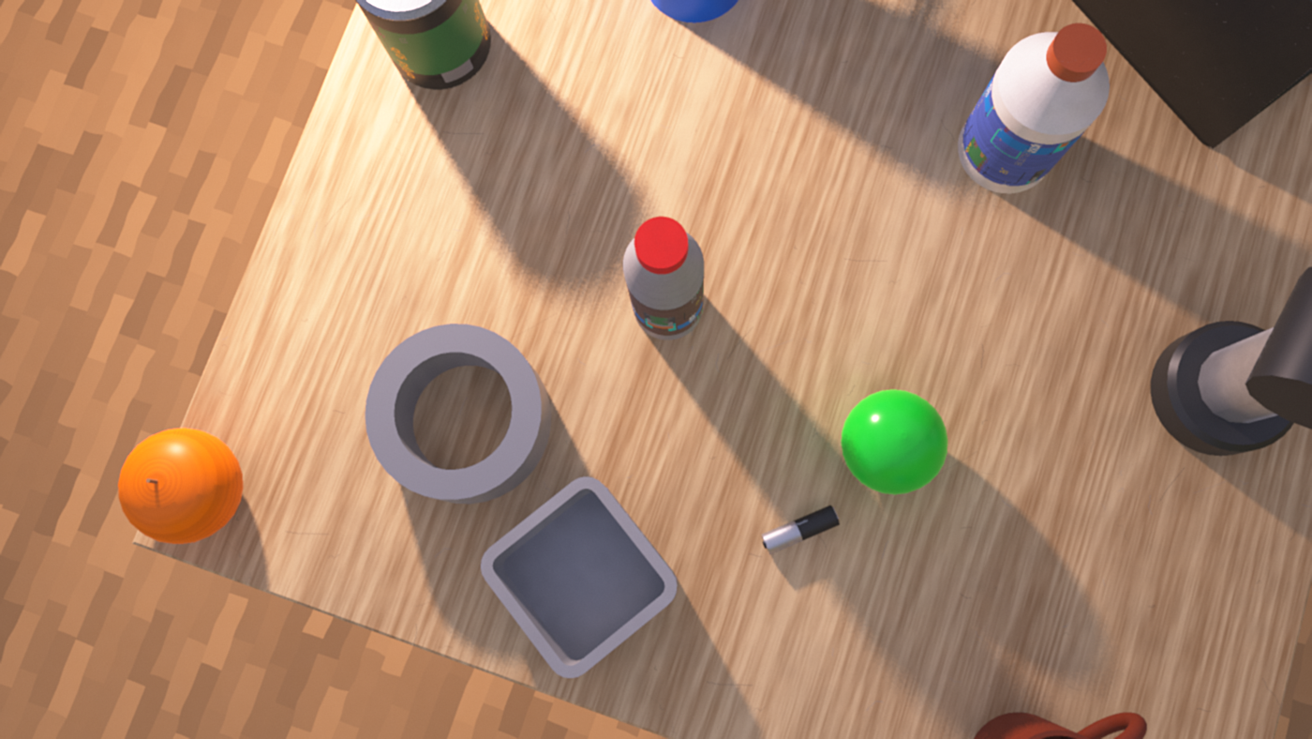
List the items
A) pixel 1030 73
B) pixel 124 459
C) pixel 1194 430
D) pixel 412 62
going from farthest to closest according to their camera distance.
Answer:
pixel 124 459 > pixel 412 62 > pixel 1194 430 > pixel 1030 73

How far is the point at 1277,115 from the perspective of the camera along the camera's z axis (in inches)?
30.11

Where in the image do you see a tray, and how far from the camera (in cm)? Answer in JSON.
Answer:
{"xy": [578, 577], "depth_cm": 72.3}

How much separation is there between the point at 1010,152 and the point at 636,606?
0.38 metres

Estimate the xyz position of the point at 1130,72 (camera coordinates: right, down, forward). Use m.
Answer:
(0.335, -0.209, 0.774)

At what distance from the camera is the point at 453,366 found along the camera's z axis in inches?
29.48

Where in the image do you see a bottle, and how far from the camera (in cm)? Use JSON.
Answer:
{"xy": [664, 279], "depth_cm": 62.8}

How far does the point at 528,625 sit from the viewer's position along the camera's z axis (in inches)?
26.80

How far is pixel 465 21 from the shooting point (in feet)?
2.38

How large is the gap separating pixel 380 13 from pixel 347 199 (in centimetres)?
14.6

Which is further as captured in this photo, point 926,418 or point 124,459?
point 124,459

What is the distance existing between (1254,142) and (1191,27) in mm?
135

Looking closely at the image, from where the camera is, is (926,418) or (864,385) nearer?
(926,418)

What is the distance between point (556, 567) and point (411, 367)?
6.37 inches

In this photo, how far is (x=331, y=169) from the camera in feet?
2.57

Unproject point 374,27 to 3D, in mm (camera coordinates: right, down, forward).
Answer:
(-184, -223, 717)

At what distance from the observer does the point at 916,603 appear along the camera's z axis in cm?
71.5

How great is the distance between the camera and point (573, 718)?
1378 mm

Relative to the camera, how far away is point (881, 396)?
2.264 feet
